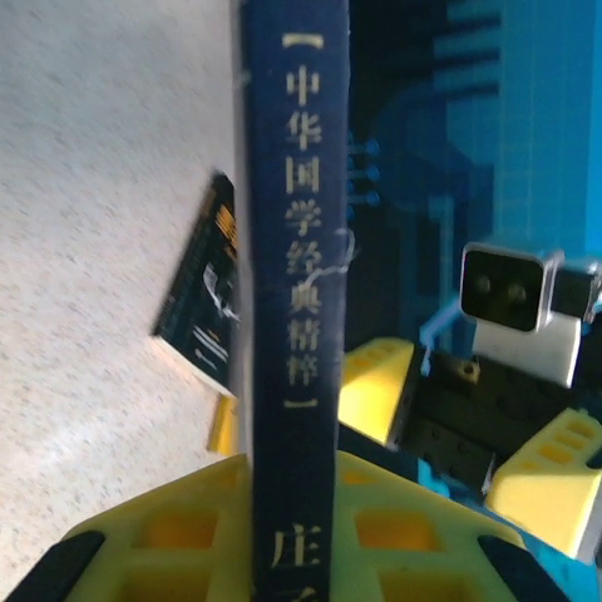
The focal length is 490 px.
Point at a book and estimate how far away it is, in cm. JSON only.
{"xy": [195, 325], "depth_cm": 49.5}
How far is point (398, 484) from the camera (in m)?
0.076
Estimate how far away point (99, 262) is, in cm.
39.2
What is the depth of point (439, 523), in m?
0.065
